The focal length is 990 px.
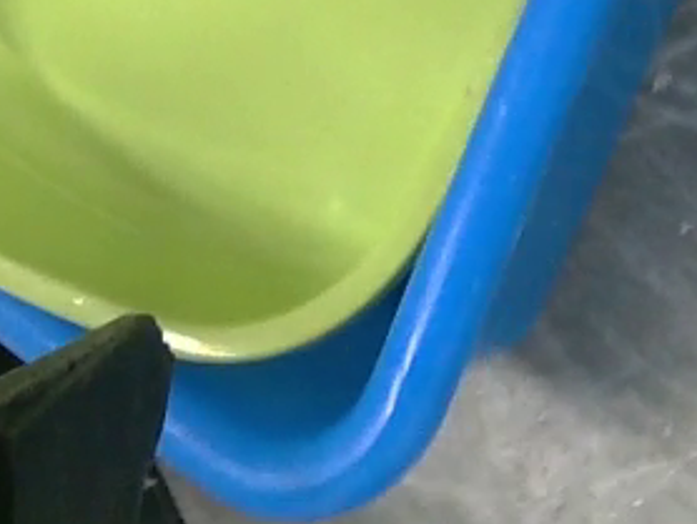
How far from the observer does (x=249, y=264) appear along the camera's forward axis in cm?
31.3

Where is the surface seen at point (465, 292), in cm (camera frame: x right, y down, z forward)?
(2.4, 0.6, 20.5)

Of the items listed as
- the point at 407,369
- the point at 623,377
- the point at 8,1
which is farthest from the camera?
the point at 8,1

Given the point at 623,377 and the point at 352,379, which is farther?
the point at 623,377

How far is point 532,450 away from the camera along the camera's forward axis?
0.33 metres

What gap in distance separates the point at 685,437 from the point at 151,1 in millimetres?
243

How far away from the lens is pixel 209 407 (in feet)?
0.80

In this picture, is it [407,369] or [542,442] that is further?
[542,442]

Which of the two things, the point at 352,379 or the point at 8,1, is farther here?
the point at 8,1

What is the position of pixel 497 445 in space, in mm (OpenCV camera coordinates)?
(51, 62, 334)

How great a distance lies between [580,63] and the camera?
197mm

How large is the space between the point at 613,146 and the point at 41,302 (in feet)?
0.56

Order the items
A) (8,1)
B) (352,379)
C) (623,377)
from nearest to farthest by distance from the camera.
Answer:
(352,379) < (623,377) < (8,1)

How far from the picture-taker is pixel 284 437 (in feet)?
0.76

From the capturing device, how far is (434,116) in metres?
0.31

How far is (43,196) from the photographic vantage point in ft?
1.10

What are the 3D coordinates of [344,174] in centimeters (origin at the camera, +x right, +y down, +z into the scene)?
(-0.1, -2.8, 32.0)

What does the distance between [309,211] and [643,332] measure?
0.11m

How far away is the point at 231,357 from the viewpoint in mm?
239

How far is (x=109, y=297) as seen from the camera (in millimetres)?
262

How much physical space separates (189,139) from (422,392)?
0.17 metres

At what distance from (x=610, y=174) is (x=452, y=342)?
0.451ft

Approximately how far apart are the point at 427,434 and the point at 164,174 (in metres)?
0.17
